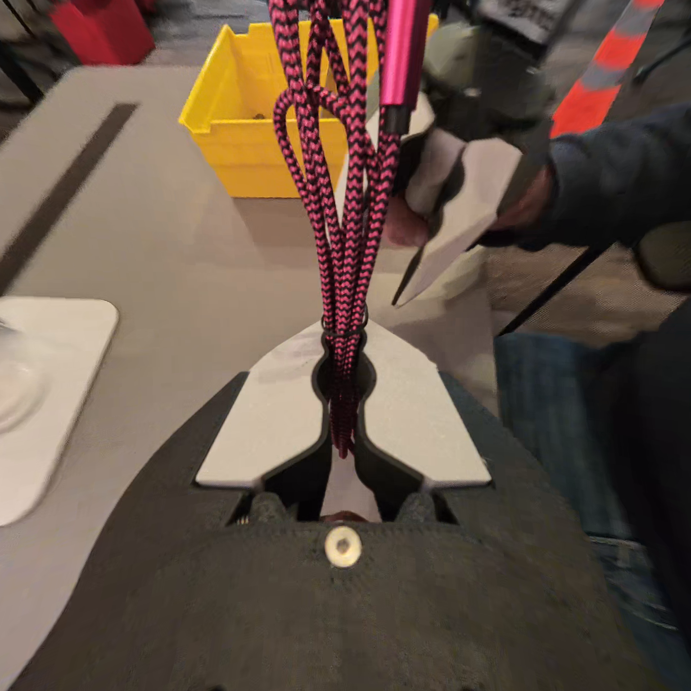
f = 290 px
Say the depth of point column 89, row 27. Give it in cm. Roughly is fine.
169 cm
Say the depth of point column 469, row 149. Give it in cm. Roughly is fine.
14 cm
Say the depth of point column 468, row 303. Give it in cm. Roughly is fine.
32 cm
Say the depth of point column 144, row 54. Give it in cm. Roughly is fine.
198 cm
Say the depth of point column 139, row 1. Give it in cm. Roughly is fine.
223 cm
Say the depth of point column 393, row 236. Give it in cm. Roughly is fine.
21 cm
